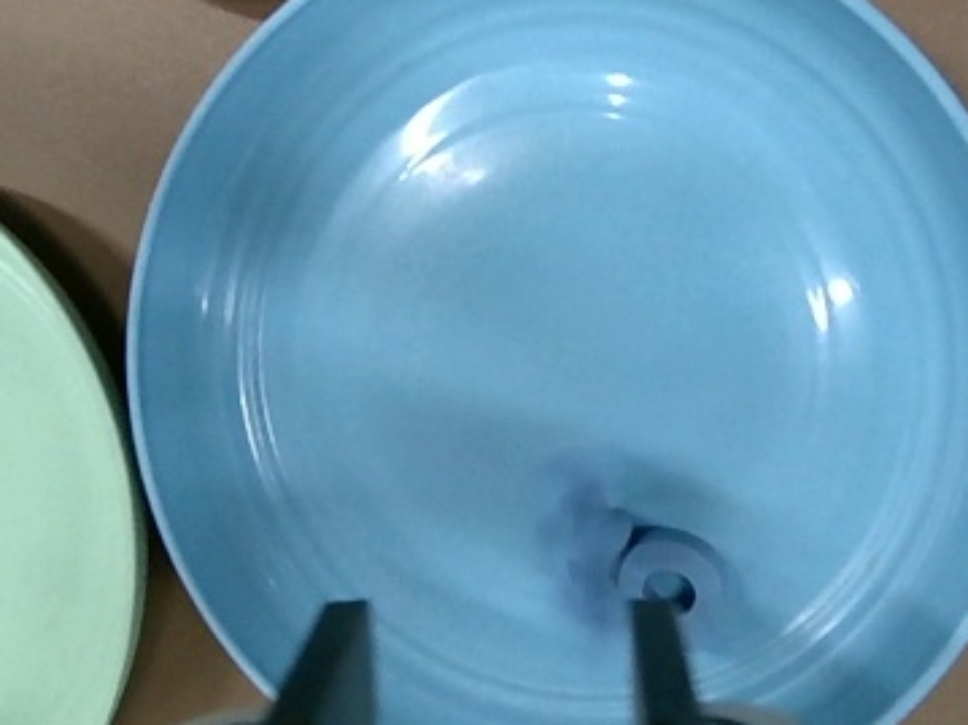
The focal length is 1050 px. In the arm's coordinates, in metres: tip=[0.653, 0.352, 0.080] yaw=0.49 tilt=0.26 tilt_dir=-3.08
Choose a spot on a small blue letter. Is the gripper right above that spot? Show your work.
Small blue letter: at (664, 570)
Spot straight below the gripper: (593, 533)
Offset right in the picture ≈ 0.016 m
Offset up in the picture ≈ -0.006 m
Picture right, in the arm's axes = (cos(yaw), sin(yaw)) = (cos(0.49), sin(0.49)) = (0.882, 0.471)
Picture up, in the arm's axes = (-sin(yaw), cos(yaw)) = (-0.471, 0.882)
Move = offset right * picture right + offset up * picture up = 0.016 * (0.882, 0.471) + (-0.006) * (-0.471, 0.882) = (0.017, 0.002) m
Goal = tip + move = (0.653, 0.352) + (0.017, 0.002) = (0.670, 0.354) m
Distance to move = sqrt(0.017^2 + 0.002^2) = 0.017 m
Lined up (within 0.02 m)? 0.017 < 0.02, so yes
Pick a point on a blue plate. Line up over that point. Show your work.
Blue plate: at (831, 160)
Spot straight below the gripper: (593, 533)
Offset right in the picture ≈ 0.053 m
Offset up in the picture ≈ 0.082 m
Picture right, in the arm's axes = (cos(yaw), sin(yaw)) = (cos(0.49), sin(0.49)) = (0.882, 0.471)
Picture up, in the arm's axes = (-sin(yaw), cos(yaw)) = (-0.471, 0.882)
Move = offset right * picture right + offset up * picture up = 0.053 * (0.882, 0.471) + 0.082 * (-0.471, 0.882) = (0.008, 0.097) m
Goal = tip + move = (0.653, 0.352) + (0.008, 0.097) = (0.661, 0.449) m
Distance to move = sqrt(0.008^2 + 0.097^2) = 0.097 m
Lined up already (within 0.02 m)? 0.097 >= 0.02, so no
